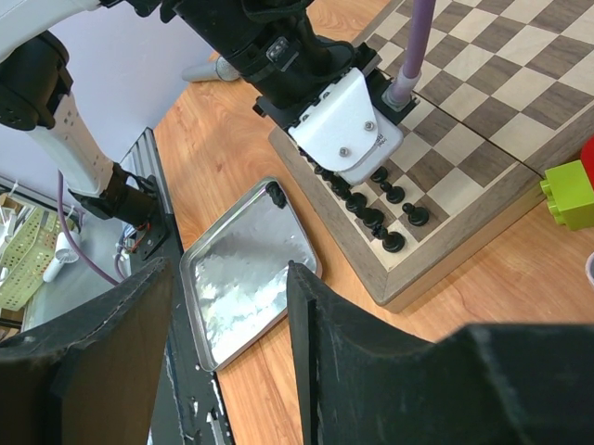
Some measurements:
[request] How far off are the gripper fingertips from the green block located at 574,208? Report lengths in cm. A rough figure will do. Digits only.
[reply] 23
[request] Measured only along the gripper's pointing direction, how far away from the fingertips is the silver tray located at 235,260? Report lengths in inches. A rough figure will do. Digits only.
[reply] 8
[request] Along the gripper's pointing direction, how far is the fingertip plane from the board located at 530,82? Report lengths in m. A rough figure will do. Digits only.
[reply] 0.19
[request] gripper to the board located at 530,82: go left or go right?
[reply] right
